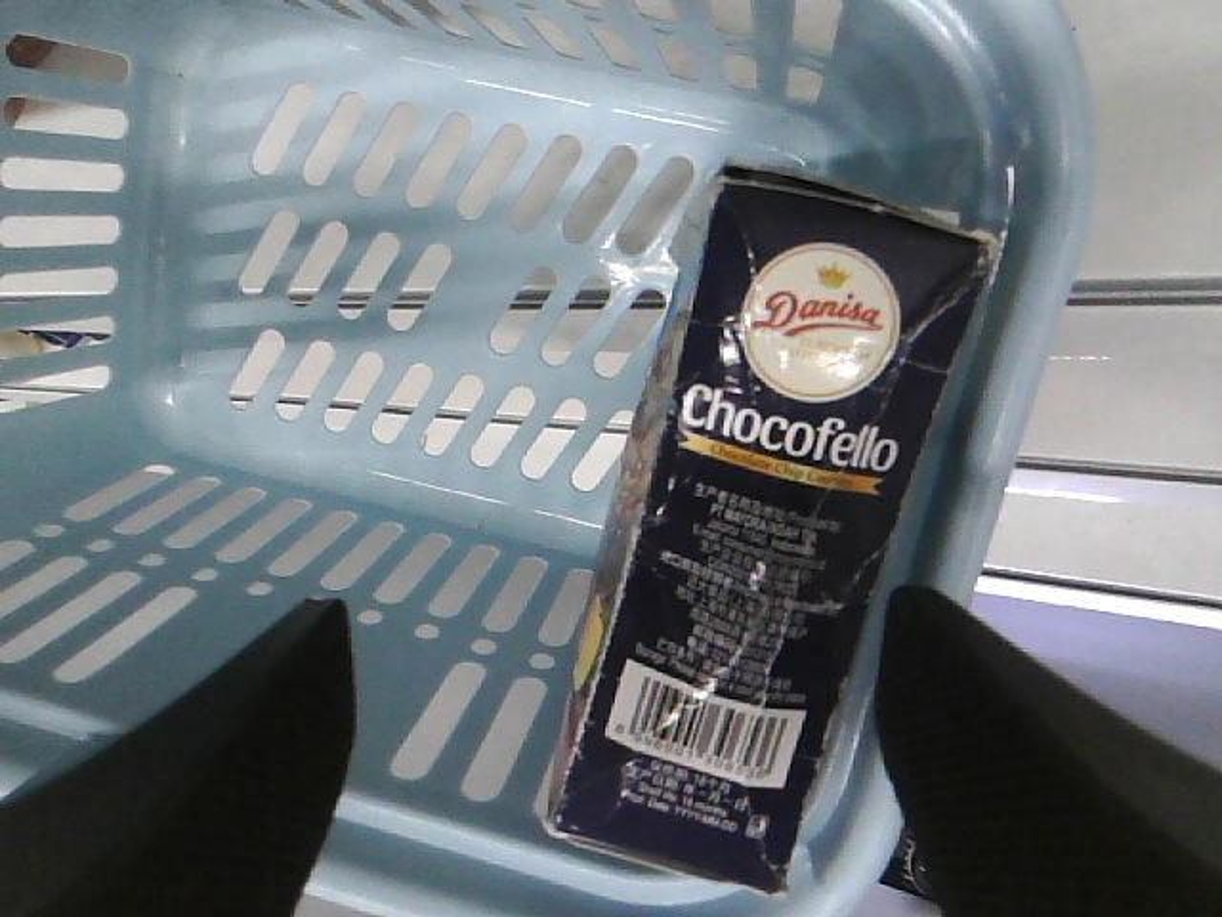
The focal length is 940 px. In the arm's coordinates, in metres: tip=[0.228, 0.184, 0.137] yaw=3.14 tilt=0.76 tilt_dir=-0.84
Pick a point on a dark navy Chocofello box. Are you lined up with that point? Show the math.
Dark navy Chocofello box: pixel (783, 554)
Where the gripper would land if it went straight down: (700, 654)
Offset right in the image ≈ 0.014 m
Offset up in the image ≈ 0.015 m
Image right, in the arm's axes = (cos(yaw), sin(yaw)) = (cos(3.14), sin(3.14)) = (-1.000, 0.002)
Image up, in the arm's axes = (-sin(yaw), cos(yaw)) = (-0.002, -1.000)
Move = offset right × image right + offset up × image up = 0.014 × (-1.000, 0.002) + 0.015 × (-0.002, -1.000) = (-0.014, -0.015) m
Goal = tip + move = (0.228, 0.184) + (-0.014, -0.015) = (0.214, 0.169) m
Length of the move = √((-0.014)² + (-0.015)²) = 0.021 m
Lined up (within 0.02 m)? 0.021 ≥ 0.02, so no
